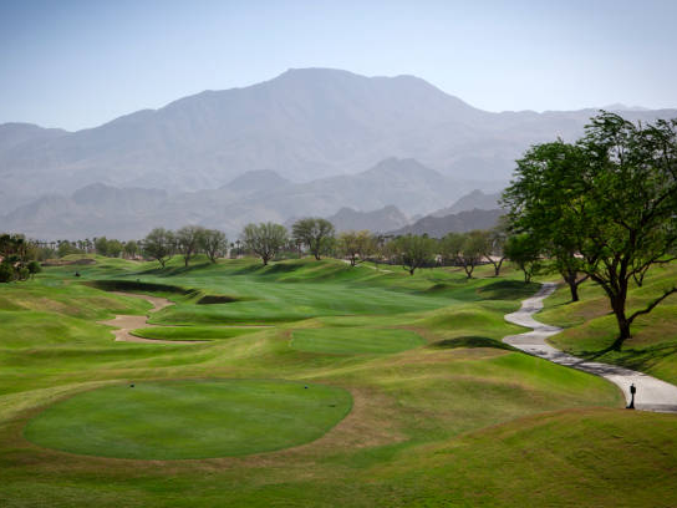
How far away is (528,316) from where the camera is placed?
63405mm

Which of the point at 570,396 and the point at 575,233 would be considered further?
the point at 575,233

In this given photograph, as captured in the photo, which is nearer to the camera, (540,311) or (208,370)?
(208,370)

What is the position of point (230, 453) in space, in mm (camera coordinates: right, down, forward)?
(-3320, 6156, 15263)

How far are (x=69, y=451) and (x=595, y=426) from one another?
1531cm

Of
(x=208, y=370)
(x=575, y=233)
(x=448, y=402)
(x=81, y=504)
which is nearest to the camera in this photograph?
(x=81, y=504)

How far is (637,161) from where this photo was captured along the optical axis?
34.6m

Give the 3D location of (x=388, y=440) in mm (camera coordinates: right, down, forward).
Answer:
(1814, 6724, 18029)

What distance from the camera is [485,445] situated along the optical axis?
597 inches

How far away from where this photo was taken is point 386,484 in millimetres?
12843

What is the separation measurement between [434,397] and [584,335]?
968 inches

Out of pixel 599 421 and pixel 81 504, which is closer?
pixel 81 504

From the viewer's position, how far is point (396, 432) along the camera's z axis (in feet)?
62.1

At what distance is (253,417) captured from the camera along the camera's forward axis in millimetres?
19303

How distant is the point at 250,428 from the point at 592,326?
35.0 metres

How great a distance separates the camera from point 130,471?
1349cm

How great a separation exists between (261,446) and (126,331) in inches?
1932

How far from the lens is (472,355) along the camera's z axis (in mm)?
30914

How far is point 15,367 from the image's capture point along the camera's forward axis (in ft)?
122

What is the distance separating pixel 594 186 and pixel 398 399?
23442mm

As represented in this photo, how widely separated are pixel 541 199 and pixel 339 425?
28470mm

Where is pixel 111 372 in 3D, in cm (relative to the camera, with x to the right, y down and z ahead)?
(-1441, 754, 3126)

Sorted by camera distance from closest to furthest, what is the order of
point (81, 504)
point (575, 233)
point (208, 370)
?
point (81, 504) → point (208, 370) → point (575, 233)
